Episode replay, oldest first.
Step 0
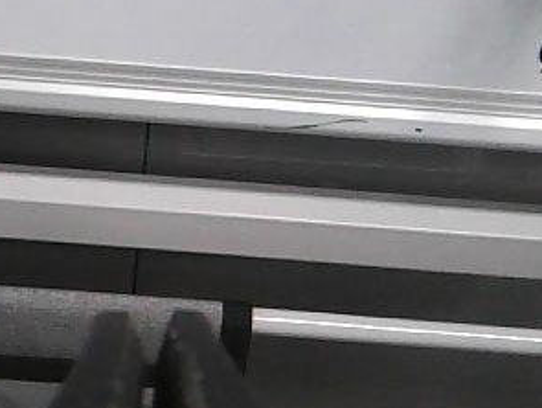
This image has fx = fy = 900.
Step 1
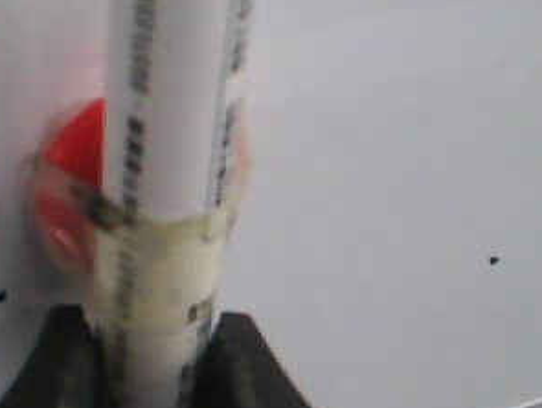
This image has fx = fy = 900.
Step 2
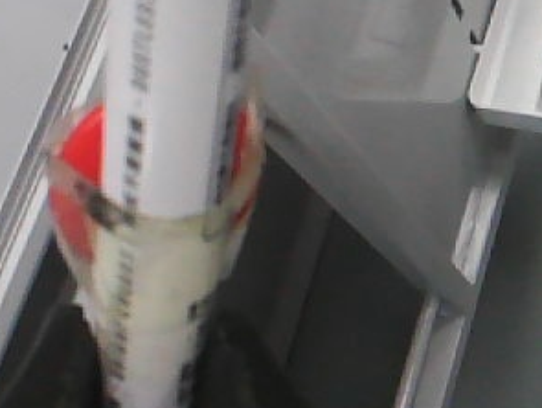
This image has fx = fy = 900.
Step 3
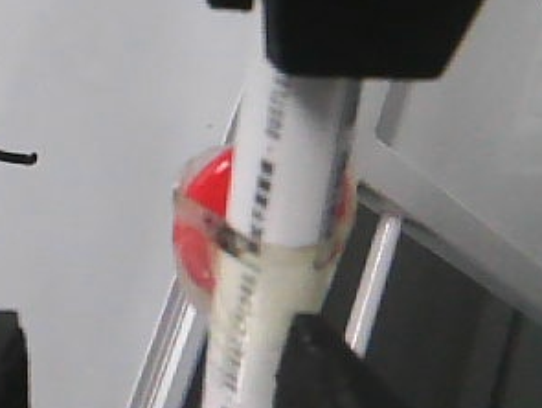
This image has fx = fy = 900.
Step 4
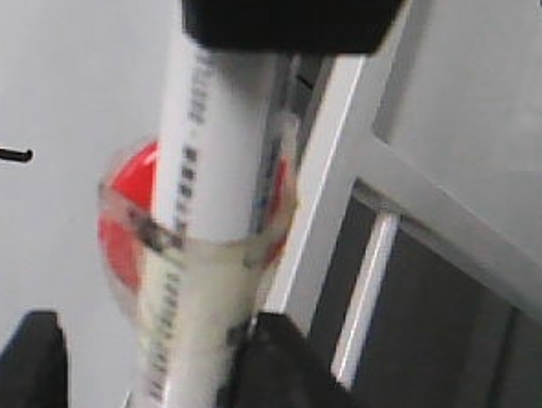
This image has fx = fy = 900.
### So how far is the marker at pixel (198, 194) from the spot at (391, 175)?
28.3 cm

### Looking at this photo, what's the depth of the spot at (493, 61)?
45.2 cm

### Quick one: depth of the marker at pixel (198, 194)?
10.4 cm

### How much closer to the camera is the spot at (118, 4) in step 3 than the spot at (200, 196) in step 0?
4.9 cm

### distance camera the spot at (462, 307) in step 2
60.5 cm

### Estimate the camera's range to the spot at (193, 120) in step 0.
29.1 cm

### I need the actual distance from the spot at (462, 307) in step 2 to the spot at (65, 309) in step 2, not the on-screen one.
51.7 cm

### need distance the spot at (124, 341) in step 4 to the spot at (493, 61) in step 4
25.1 cm

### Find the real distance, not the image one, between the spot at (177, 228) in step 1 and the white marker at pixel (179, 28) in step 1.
2.1 cm

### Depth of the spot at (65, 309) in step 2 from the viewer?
11.1 cm

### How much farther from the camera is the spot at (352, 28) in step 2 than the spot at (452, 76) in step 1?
26.7 cm

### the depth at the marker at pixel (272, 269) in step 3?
12.0 cm

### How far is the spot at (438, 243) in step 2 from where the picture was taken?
56.0 cm

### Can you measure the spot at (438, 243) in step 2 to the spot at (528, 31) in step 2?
14.3 cm

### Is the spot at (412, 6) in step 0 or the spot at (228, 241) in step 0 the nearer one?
the spot at (412, 6) in step 0

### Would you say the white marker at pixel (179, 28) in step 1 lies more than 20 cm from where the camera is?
no

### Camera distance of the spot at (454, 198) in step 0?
33.3 cm

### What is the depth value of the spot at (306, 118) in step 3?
10.8 cm

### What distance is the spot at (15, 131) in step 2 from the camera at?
23.5 cm

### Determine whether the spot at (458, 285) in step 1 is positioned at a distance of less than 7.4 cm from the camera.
no

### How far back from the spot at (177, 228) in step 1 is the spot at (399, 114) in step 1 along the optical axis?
6.0 cm

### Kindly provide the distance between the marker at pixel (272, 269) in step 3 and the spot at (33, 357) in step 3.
16.1 cm

